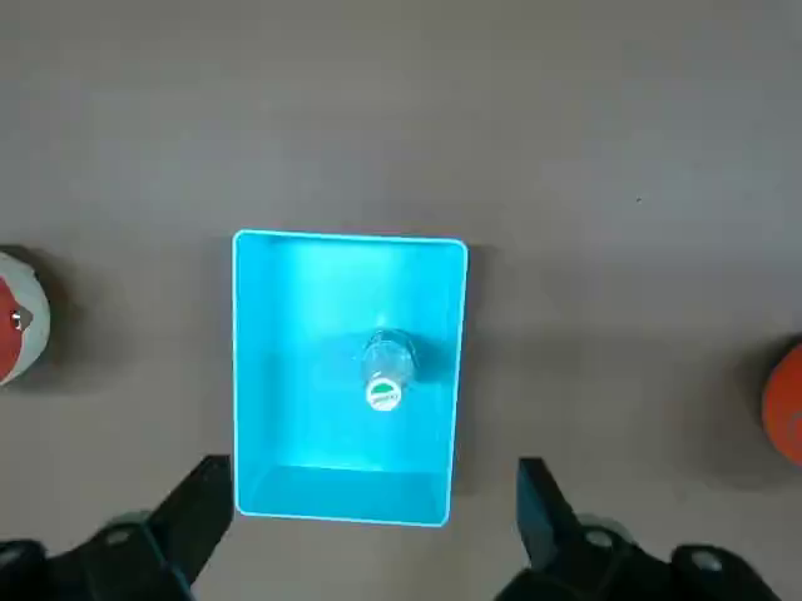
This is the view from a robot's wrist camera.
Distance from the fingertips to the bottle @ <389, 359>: 0.337 m.
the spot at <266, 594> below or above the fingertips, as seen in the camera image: Below.
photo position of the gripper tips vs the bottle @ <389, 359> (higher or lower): Lower.
